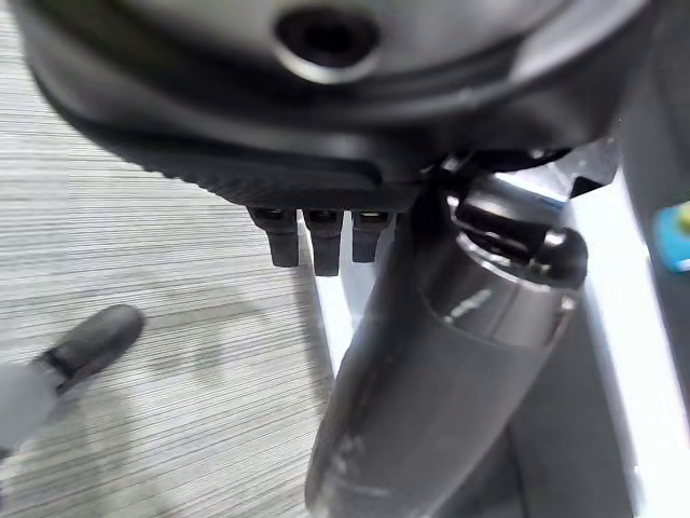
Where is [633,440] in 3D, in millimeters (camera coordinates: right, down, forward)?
(192, 119, 232)

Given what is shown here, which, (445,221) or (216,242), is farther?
(216,242)

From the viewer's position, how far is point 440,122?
50 mm

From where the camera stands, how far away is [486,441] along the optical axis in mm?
68

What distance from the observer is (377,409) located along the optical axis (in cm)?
6.8

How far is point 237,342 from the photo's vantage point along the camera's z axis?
1.958ft

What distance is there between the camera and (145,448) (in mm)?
505

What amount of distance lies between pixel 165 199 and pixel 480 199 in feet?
2.129

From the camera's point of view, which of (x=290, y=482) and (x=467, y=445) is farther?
(x=290, y=482)

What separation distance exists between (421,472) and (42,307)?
62.6 cm

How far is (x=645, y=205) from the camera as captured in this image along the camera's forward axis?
0.282m

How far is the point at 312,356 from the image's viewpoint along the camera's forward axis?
66.5 centimetres

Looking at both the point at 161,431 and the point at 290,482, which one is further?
the point at 290,482

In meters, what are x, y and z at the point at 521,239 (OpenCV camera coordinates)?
(0.030, -0.006, 0.062)

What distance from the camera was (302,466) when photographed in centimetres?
61.5

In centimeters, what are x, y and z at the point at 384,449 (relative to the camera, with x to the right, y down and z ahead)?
(0.5, 3.8, 7.1)

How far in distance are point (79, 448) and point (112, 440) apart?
4.0cm

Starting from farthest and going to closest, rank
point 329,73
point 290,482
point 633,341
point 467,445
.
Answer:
point 290,482 → point 633,341 → point 467,445 → point 329,73

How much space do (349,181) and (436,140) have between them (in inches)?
0.74

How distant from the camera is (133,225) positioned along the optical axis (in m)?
0.550

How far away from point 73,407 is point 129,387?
0.230 ft

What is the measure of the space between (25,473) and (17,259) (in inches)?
11.65

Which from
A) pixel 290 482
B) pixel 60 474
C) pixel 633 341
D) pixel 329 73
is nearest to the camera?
pixel 329 73
